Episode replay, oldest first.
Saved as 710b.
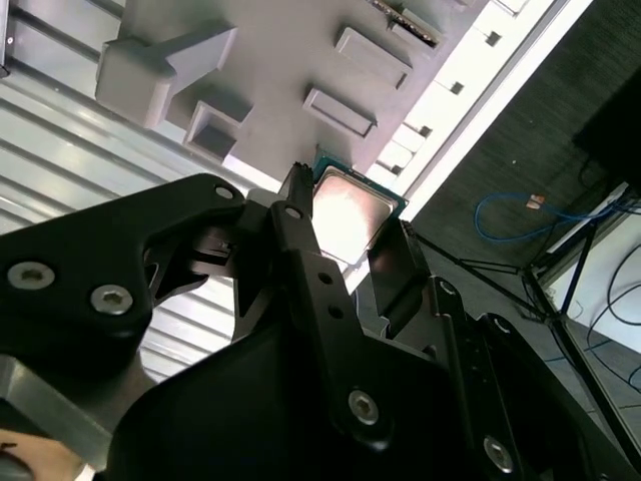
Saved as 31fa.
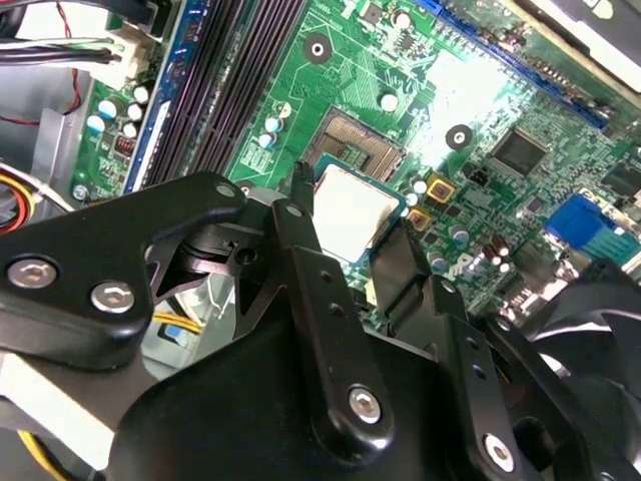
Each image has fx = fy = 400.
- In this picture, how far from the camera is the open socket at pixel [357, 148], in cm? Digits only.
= 18.6
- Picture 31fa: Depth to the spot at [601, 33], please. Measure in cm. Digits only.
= 9.9
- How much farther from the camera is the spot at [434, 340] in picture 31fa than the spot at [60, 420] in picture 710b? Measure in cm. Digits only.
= 3.9
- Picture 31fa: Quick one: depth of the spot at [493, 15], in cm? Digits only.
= 11.0
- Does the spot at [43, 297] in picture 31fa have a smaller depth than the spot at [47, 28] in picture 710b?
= yep
